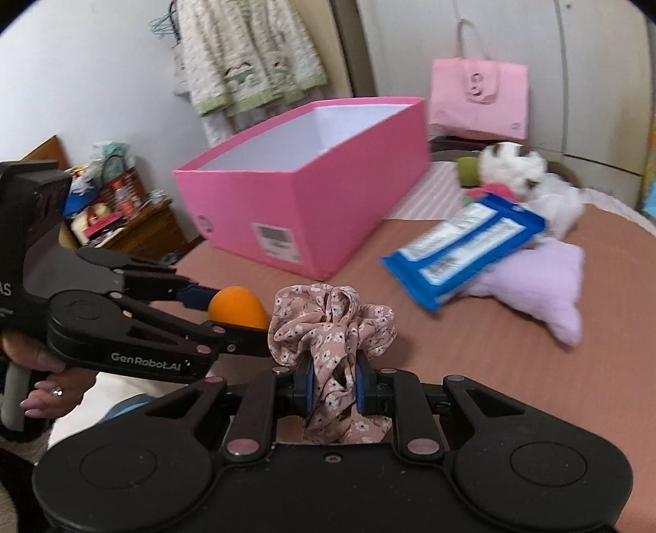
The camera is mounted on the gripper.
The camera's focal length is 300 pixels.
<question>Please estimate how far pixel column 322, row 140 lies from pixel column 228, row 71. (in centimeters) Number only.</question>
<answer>71.6</answer>
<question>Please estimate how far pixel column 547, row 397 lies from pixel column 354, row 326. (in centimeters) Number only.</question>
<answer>14.0</answer>
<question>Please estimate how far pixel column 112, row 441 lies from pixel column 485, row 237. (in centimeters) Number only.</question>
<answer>25.3</answer>
